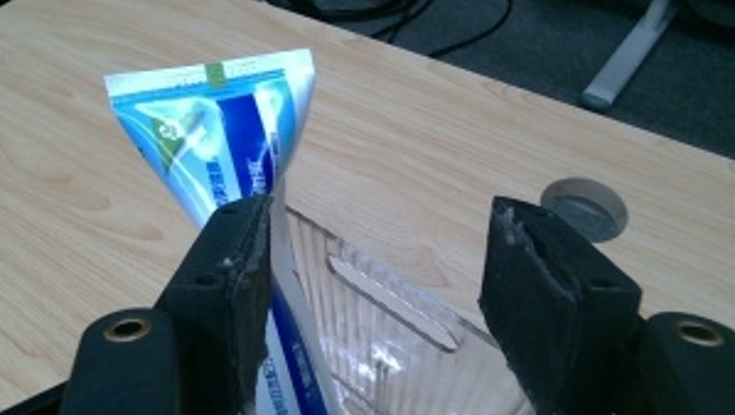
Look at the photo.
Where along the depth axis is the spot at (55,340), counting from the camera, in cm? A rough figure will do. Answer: Close to 28 cm.
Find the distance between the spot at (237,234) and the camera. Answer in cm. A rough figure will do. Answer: Estimated at 9 cm.
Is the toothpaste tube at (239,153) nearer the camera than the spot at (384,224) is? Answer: Yes.
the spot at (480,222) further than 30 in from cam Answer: No.
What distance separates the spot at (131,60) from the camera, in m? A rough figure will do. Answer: I'd estimate 0.44 m.
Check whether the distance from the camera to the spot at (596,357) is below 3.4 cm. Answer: No.
